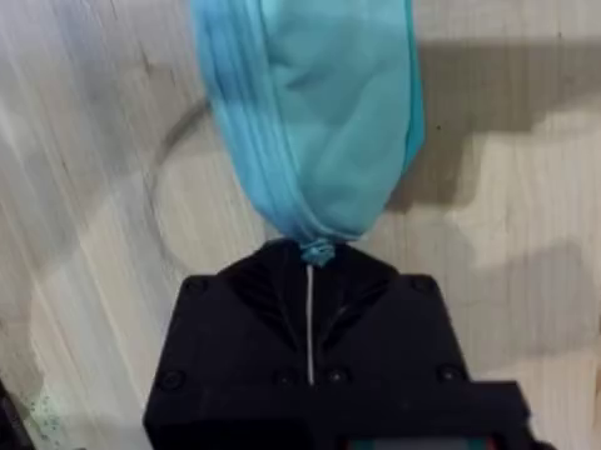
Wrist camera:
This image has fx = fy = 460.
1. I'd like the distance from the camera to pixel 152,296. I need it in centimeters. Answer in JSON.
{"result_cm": 28}
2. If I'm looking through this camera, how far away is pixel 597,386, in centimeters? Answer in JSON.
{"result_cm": 26}
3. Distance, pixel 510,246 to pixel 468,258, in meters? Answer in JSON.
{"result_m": 0.02}
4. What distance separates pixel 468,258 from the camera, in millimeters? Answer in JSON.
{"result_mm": 239}
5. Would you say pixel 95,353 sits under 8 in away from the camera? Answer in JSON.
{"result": false}
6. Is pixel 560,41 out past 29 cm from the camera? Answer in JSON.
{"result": false}
